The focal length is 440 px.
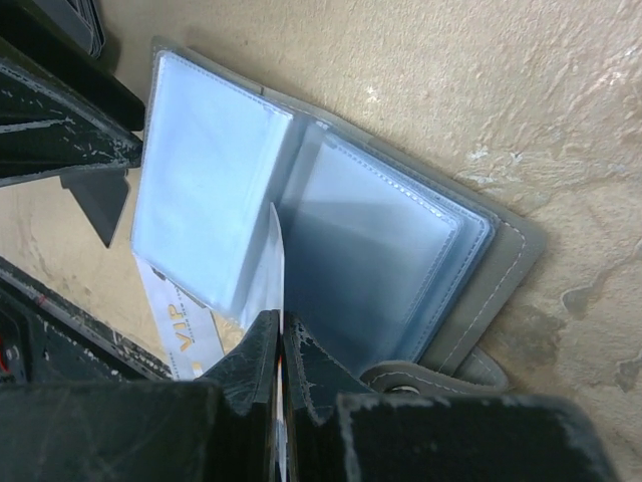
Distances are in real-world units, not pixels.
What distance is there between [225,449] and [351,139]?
11.8 centimetres

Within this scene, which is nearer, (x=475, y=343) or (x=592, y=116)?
(x=592, y=116)

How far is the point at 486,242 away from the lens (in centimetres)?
12.0

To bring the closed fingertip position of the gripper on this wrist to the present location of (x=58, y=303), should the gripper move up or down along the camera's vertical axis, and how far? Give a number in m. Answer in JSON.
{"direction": "down", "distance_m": 0.022}

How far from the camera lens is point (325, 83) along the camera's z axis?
14.9 centimetres

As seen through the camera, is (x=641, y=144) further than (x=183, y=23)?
No

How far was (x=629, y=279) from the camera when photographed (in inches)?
4.37

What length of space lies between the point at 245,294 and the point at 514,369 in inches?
3.96

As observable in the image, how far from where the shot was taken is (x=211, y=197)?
16.9cm

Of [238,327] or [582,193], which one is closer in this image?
[582,193]

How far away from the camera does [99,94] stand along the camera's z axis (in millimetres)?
182

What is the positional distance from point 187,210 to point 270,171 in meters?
0.048

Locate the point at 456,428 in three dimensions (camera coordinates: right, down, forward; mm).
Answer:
(10, 14, 32)

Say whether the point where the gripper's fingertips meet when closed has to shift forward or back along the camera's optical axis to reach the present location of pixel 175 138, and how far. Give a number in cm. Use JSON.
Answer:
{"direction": "forward", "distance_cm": 2.2}

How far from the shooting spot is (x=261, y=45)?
16.1 cm

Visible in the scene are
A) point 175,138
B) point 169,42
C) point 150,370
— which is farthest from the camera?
point 150,370

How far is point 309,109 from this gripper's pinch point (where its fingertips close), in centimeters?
7.4

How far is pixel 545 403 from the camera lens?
0.112 feet

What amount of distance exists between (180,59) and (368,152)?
0.080 metres

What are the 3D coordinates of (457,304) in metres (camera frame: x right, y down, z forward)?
(0.040, 0.019, 0.132)

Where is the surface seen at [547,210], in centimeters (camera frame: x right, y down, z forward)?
(5.9, -0.8, 11.8)

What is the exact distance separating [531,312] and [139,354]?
23.1cm

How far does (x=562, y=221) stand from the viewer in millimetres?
117

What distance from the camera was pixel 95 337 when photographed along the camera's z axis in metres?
0.306

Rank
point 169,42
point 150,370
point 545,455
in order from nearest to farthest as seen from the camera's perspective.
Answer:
1. point 545,455
2. point 169,42
3. point 150,370

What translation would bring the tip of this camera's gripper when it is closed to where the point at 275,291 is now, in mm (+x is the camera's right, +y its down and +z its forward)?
(-3, -10, 6)

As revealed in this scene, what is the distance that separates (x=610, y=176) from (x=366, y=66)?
7.4 cm
